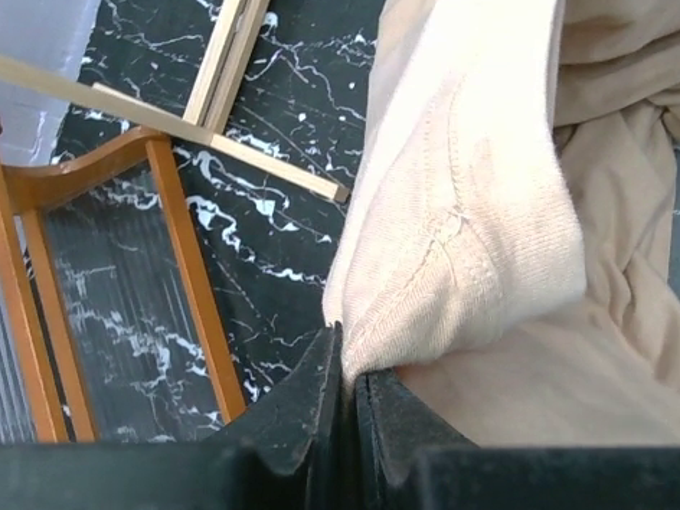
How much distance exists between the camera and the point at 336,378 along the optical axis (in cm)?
10.7

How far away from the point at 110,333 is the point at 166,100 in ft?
0.75

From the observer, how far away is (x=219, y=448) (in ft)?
0.11

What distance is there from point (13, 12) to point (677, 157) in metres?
0.56

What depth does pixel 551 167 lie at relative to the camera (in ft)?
0.39

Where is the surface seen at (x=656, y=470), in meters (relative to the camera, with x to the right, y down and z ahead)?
(0.018, 0.013, 0.032)

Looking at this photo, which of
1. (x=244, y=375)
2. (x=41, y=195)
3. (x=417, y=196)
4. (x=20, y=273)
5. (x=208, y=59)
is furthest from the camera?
(x=41, y=195)

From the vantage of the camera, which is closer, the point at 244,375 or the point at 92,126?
the point at 244,375

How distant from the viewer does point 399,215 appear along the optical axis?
13.1 cm

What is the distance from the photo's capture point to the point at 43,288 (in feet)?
1.81

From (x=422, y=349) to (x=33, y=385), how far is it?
1.091 ft

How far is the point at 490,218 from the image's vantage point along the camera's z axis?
0.12m

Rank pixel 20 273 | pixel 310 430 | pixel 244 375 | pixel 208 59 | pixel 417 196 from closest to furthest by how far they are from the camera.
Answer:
pixel 310 430 < pixel 417 196 < pixel 20 273 < pixel 208 59 < pixel 244 375

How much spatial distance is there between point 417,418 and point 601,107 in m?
0.29

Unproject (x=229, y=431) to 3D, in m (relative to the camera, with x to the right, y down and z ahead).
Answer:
(-0.016, 0.026, 0.082)

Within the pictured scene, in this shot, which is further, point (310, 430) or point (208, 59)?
point (208, 59)

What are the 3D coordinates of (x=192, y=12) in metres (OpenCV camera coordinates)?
(-0.133, -0.218, 0.517)

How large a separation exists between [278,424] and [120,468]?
0.05 metres

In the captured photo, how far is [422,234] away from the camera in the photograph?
12.5cm

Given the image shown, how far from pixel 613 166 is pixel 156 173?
35.8 cm

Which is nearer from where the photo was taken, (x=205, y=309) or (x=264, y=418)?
(x=264, y=418)

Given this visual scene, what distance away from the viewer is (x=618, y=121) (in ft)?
1.07

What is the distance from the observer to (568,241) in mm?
119
